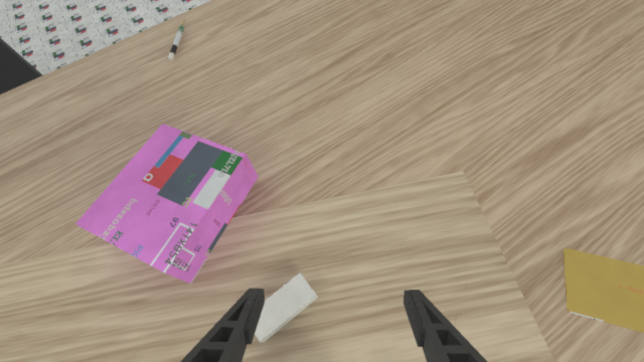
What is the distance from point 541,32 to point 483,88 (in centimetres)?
13.4

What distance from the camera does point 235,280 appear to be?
0.275m

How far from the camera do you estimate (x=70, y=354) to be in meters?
0.258

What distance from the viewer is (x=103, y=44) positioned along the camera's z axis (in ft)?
6.536

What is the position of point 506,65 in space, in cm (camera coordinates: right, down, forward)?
(22.8, -14.3, 37.3)

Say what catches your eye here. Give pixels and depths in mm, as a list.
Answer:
- block (284, 307): 247 mm
- card (605, 289): 243 mm
- pen (176, 41): 454 mm
- box (172, 201): 269 mm

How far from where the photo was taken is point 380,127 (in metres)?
0.346

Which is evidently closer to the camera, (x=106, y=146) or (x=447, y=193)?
(x=447, y=193)

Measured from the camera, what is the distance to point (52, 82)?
1.460 ft

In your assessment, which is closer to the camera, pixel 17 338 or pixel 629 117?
pixel 17 338

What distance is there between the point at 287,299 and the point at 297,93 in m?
0.251

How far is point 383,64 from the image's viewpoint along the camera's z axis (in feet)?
1.296

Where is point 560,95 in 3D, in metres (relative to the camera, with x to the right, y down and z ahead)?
(0.272, -0.098, 0.343)

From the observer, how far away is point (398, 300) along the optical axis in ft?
0.831

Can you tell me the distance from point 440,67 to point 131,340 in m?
0.439

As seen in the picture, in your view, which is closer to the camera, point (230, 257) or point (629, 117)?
point (230, 257)

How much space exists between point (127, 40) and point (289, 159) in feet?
1.202

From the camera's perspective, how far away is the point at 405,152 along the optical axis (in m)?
0.326
